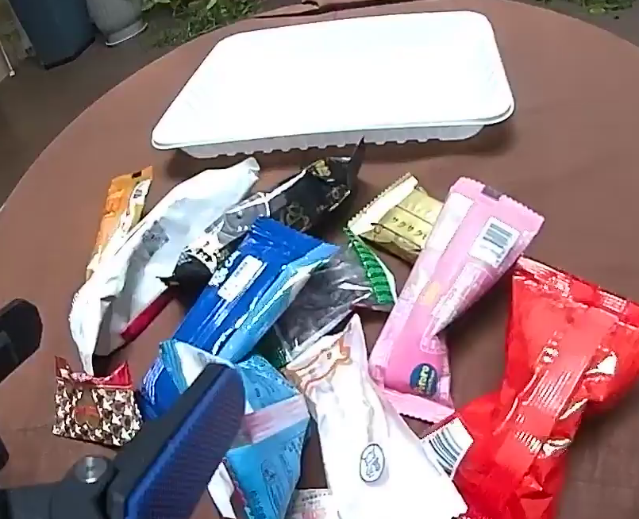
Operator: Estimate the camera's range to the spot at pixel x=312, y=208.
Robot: Its depth is about 0.265 meters.
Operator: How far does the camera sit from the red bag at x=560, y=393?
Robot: Depth: 0.148 meters.
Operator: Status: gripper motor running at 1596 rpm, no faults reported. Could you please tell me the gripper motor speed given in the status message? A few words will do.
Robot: 1596 rpm
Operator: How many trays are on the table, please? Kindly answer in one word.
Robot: One
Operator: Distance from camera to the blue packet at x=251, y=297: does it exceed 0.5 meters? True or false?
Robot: False.
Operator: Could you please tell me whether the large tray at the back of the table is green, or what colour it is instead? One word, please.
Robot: White
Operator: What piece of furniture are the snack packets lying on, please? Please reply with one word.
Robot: Table
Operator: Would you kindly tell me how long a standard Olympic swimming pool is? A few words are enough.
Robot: 50 metres
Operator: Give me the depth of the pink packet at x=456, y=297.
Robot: Estimated at 0.190 meters.
